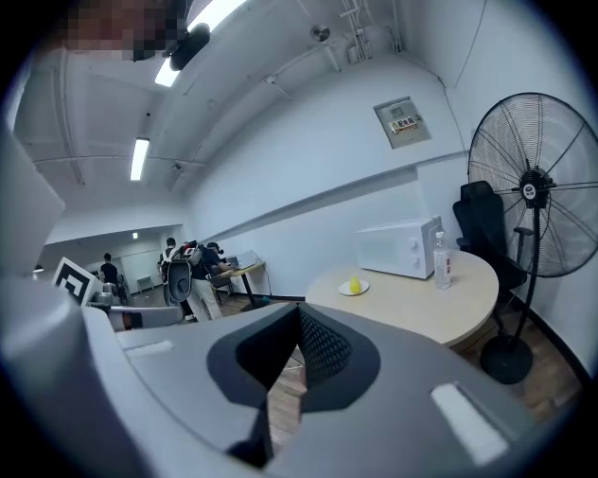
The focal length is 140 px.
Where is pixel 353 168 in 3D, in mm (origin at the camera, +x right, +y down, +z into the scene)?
(587, -765, 1382)

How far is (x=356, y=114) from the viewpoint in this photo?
1224 millimetres

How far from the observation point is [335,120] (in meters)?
1.35

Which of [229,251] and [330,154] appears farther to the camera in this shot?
[229,251]

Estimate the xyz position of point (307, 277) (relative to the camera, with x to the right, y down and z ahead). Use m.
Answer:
(0.119, 0.581, 2.091)

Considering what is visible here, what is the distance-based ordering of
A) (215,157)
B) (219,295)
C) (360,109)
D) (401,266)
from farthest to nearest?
1. (219,295)
2. (215,157)
3. (360,109)
4. (401,266)

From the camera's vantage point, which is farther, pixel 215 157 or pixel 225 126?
pixel 215 157

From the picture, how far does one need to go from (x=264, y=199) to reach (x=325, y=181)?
94.8 centimetres

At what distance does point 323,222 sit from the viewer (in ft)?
6.01

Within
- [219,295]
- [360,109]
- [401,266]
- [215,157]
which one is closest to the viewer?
[401,266]

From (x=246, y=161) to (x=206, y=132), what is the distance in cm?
98.8

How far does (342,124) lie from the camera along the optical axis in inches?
52.41

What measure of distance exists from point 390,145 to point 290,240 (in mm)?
1750

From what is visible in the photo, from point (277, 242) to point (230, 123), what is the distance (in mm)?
2192

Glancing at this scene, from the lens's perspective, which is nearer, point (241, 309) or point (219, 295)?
point (241, 309)

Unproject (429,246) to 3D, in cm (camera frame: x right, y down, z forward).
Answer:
(57.1, 3.8, 49.6)

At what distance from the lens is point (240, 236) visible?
8.890ft

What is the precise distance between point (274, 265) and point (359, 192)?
1.70 metres

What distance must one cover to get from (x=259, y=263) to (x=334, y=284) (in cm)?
178.8

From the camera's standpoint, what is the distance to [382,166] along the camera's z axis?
1.23 metres

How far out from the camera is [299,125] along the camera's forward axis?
5.168 feet

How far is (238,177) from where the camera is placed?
2.24m

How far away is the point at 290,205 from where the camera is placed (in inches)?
80.35
